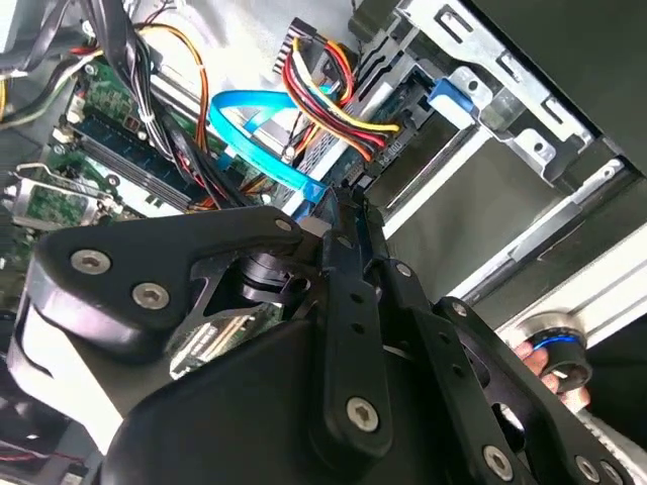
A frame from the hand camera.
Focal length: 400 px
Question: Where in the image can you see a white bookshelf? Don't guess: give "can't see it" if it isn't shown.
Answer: can't see it

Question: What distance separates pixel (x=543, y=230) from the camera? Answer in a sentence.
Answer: I'd say 0.157 meters.

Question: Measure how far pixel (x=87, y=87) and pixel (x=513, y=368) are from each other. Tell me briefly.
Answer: Straight line: 0.310 meters.

